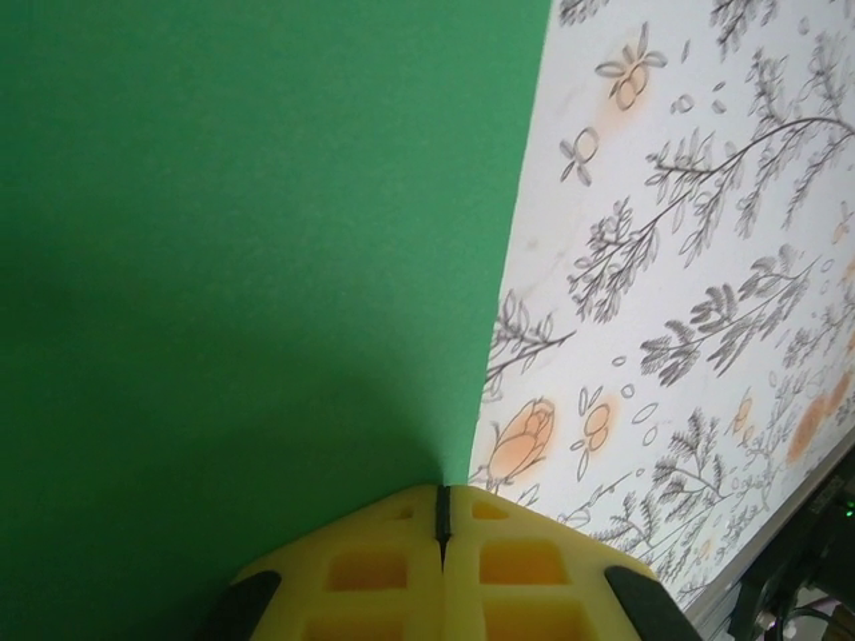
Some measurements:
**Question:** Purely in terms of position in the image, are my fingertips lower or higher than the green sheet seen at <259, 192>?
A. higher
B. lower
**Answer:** B. lower

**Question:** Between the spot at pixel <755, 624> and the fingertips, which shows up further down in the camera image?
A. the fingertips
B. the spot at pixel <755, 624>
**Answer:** B. the spot at pixel <755, 624>

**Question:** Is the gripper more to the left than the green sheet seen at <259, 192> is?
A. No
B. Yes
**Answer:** A. No

